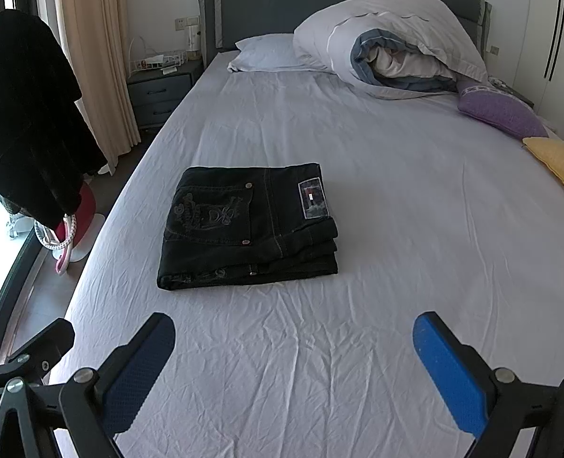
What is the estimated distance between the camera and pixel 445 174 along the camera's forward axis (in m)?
0.579

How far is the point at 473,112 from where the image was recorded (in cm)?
81.3

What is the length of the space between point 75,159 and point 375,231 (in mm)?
1170

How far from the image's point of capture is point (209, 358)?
307mm

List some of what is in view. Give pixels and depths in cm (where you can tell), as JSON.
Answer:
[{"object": "white pillow", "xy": [267, 53], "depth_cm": 132.8}, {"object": "rolled-up duvet", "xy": [392, 44]}, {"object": "nightstand", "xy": [160, 96], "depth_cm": 170.3}, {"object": "purple cushion", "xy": [501, 112], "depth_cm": 78.1}, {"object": "black coat", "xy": [14, 115]}, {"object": "beige curtain", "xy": [94, 34], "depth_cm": 113.5}]

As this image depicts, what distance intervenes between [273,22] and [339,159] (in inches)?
62.47

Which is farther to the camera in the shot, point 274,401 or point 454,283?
point 454,283

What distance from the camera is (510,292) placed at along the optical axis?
35.1 cm

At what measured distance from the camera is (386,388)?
274 millimetres

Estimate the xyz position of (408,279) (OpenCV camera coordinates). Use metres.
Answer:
(0.181, 0.072, 0.386)

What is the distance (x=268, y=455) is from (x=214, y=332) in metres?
0.161

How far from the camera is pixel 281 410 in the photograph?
264mm

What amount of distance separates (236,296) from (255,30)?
1918 mm

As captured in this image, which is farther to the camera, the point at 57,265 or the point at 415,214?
the point at 57,265

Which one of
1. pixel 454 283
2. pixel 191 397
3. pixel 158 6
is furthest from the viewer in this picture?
pixel 158 6

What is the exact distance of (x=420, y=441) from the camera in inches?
8.78

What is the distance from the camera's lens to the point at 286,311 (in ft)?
1.161

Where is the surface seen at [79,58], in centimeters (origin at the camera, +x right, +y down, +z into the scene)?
(-110.9, -92.4, 109.2)
